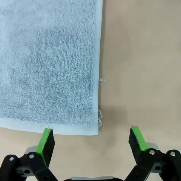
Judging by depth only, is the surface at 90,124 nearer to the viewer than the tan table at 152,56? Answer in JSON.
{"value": false}

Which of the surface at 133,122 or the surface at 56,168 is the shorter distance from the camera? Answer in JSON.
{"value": "surface at 133,122"}

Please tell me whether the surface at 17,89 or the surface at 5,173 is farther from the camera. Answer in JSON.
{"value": "surface at 17,89"}

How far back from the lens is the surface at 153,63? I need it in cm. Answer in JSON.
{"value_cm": 15.9}

